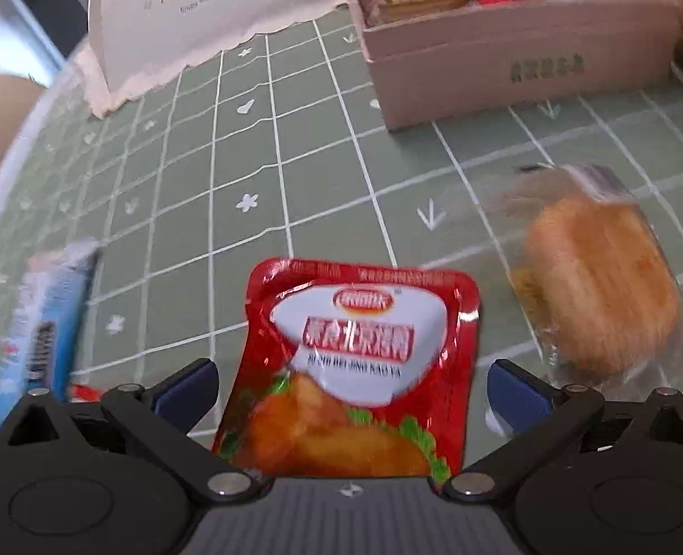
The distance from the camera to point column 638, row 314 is 10.7 cm.
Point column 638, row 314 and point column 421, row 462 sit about 8.9 cm from each other.
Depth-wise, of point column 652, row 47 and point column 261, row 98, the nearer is point column 652, row 47.
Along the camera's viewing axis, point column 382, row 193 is 20.9 cm out.
